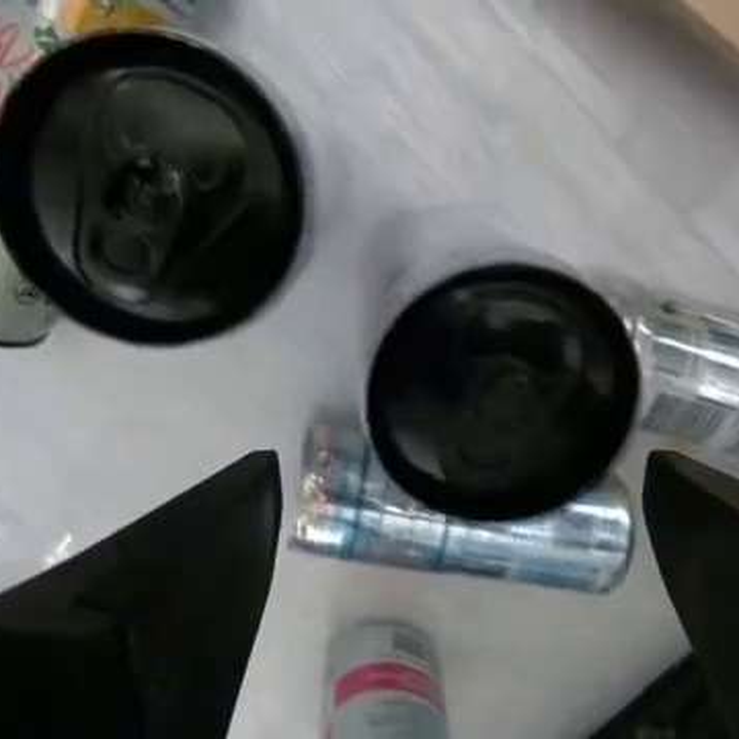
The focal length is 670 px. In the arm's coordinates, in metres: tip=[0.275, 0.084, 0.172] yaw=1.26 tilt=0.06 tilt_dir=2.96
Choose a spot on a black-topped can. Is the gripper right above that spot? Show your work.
Black-topped can: pixel (146, 175)
Spot straight below the gripper: (458, 416)
Gap right in the picture ~ -0.054 m
Gap up in the picture ~ 0.048 m
Picture right, in the arm's axes = (cos(yaw), sin(yaw)) = (cos(1.26), sin(1.26)) = (0.306, 0.952)
Picture up, in the arm's axes = (-sin(yaw), cos(yaw)) = (-0.952, 0.306)
Move = gap right * picture right + gap up * picture up = -0.054 * (0.306, 0.952) + 0.048 * (-0.952, 0.306) = (-0.062, -0.037) m
New position = tip + move = (0.275, 0.084) + (-0.062, -0.037) = (0.213, 0.047) m
Length of the move = sqrt((-0.062)**2 + (-0.037)**2) = 0.072 m
Lined up (within 0.02 m)? 0.072 >= 0.02, so no
